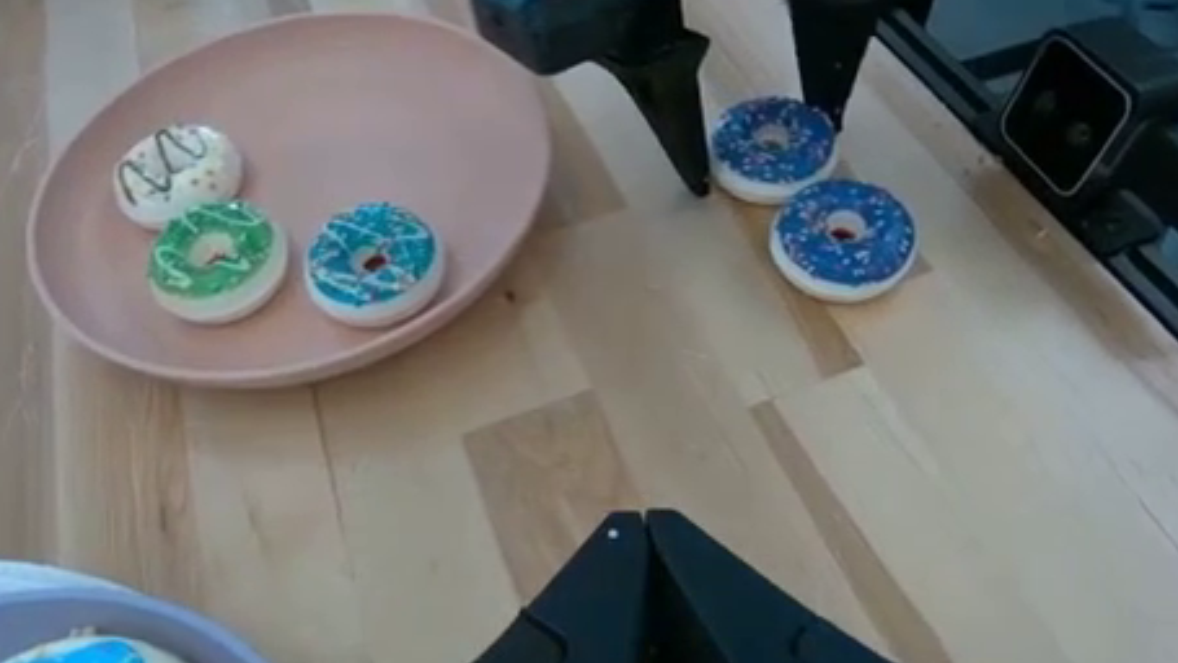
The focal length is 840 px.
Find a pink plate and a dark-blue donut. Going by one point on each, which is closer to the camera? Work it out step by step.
Pink plate: pixel (374, 110), depth ≈ 35.7 cm
Dark-blue donut: pixel (770, 164), depth ≈ 31.4 cm
Depths: 31.4 < 35.7
Closer: dark-blue donut
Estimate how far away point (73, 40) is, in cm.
41.9
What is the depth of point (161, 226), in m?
0.321
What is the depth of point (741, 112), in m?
0.328
